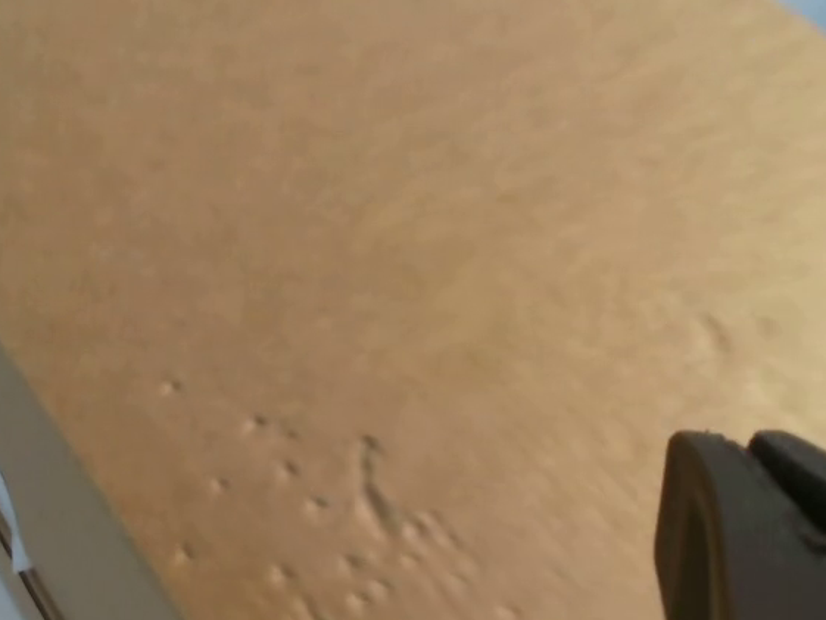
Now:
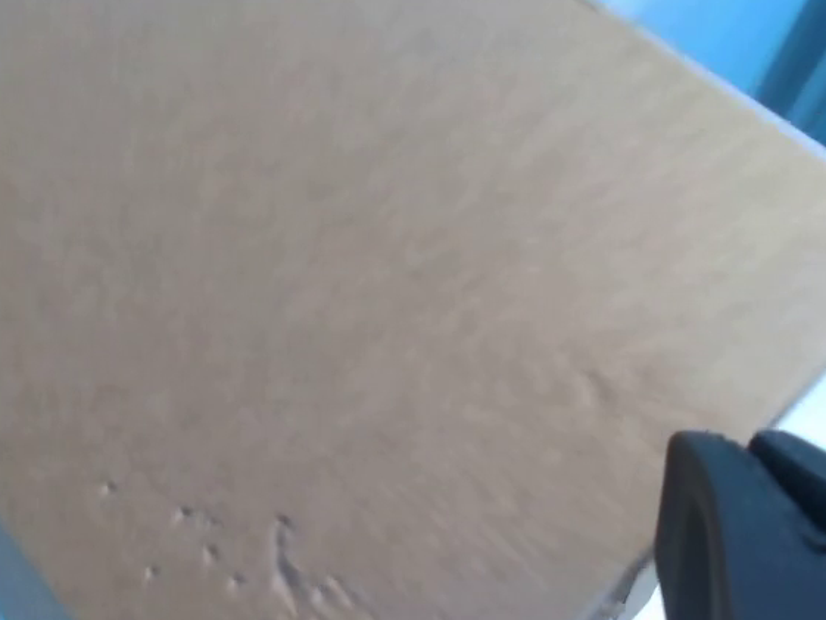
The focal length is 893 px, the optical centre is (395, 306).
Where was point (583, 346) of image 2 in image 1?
[696, 288]
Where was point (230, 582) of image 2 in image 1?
[309, 504]
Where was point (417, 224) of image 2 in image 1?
[510, 146]
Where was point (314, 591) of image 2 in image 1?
[406, 524]
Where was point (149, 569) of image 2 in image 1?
[216, 480]
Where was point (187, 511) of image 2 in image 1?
[261, 421]
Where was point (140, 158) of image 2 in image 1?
[209, 49]
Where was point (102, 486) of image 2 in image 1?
[164, 384]
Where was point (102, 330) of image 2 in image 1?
[166, 220]
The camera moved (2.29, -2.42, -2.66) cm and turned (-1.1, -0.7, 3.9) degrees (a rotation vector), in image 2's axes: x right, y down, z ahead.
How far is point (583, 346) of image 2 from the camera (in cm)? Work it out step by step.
Match in image 1: (696, 288)
Lens distortion: small
With the camera's turn undone = (696, 288) rotated by (1.1, 0.7, -3.9) degrees = (706, 250)
Parallax in x = 706 − 583 = 123 px
Pixels from centre = 706 − 395 = 311 px
Depth = (focal length × move right − pixels from centre × move ahead) / parallax = (893 × 2.29 − 311 × (-2.66)) / 123 = (2044.97 − (-827.26)) / 123 = 2872.23 / 123 = 23.4 cm
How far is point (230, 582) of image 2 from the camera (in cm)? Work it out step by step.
Match in image 1: (309, 504)
Lens distortion: small
With the camera's turn undone = (309, 504) rotated by (1.1, 0.7, -3.9) degrees = (333, 491)
Parallax in x = 333 − 230 = 103 px
Pixels from centre = 333 − 395 = -62 px
Depth = (focal length × move right − pixels from centre × move ahead) / parallax = (893 × 2.29 − (-62) × (-2.66)) / 103 = (2044.97 − 164.92) / 103 = 1880.05 / 103 = 18.3 cm
